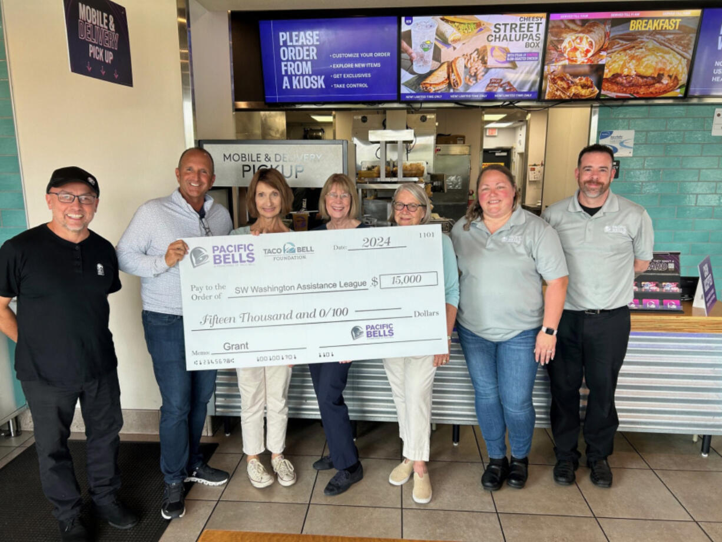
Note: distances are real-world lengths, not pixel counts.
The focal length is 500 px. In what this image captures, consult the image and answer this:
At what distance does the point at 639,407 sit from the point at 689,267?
2153mm

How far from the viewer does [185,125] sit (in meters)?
2.99

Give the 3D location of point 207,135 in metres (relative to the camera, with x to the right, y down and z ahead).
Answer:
(-1.06, -0.93, 3.46)

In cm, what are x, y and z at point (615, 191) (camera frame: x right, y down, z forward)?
(221, -69, 436)

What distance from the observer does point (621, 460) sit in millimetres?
2936

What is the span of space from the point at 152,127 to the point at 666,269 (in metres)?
3.11

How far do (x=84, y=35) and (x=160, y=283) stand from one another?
1116 millimetres

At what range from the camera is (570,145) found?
17.3 feet

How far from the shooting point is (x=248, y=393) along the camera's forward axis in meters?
2.60

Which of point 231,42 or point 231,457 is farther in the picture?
point 231,42

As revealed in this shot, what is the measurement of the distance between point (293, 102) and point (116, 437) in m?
2.90

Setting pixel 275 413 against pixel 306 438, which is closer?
pixel 275 413

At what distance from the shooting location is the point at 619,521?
7.92 ft

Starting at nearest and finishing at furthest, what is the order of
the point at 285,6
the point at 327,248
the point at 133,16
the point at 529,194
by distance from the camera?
1. the point at 327,248
2. the point at 133,16
3. the point at 285,6
4. the point at 529,194

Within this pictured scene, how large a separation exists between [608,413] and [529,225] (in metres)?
1.13

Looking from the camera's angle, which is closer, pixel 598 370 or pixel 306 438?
pixel 598 370

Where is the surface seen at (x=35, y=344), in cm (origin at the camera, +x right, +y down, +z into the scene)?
(-136, 31, 210)

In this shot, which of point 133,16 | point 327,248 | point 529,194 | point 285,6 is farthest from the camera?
point 529,194

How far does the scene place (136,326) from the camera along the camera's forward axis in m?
3.15

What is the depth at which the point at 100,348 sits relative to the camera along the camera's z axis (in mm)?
2203

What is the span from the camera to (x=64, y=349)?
2.11 m

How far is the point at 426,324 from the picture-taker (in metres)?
2.38

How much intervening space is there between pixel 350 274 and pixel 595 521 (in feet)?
5.49
